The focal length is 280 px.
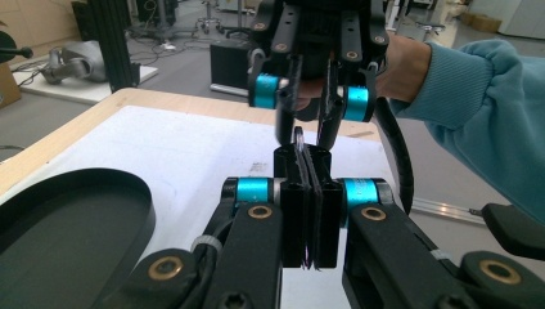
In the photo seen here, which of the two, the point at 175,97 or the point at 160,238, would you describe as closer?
the point at 160,238

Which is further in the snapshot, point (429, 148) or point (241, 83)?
point (241, 83)

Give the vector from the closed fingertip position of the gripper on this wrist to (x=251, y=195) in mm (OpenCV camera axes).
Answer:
(-16, 5, -30)

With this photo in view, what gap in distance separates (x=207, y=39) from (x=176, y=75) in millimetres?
1186

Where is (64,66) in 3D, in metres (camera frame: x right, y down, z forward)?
(-1.455, -0.616, 1.934)

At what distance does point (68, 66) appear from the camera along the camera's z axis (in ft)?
6.34

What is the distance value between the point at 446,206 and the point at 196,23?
11.198 feet

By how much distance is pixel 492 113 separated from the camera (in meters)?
0.24

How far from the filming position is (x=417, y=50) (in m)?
0.23

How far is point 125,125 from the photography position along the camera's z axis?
492 mm

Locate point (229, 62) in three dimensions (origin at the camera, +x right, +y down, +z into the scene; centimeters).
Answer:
(-33.2, -70.1, 212.9)

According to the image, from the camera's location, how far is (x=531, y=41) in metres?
3.71

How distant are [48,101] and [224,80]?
1196mm

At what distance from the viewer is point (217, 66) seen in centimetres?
217.3

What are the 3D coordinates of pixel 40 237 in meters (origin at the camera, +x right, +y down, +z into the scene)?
(-0.249, 0.089, 0.297)

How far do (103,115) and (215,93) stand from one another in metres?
1.71

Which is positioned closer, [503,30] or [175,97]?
[175,97]

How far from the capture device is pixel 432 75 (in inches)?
9.38

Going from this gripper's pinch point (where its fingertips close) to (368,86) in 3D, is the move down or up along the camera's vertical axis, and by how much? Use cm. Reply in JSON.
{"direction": "up", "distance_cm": 4.1}

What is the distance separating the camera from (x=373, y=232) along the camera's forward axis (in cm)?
6.3

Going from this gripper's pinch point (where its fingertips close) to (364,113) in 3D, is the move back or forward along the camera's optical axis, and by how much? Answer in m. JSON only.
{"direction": "forward", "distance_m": 0.024}

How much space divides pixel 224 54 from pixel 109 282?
2.08 m

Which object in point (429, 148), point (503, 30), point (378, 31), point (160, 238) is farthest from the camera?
point (503, 30)

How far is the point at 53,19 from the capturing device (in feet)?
8.01

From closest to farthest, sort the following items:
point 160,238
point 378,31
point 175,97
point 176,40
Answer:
point 378,31 → point 160,238 → point 175,97 → point 176,40

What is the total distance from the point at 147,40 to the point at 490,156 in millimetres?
3633

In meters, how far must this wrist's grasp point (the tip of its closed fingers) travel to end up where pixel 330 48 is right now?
0.11
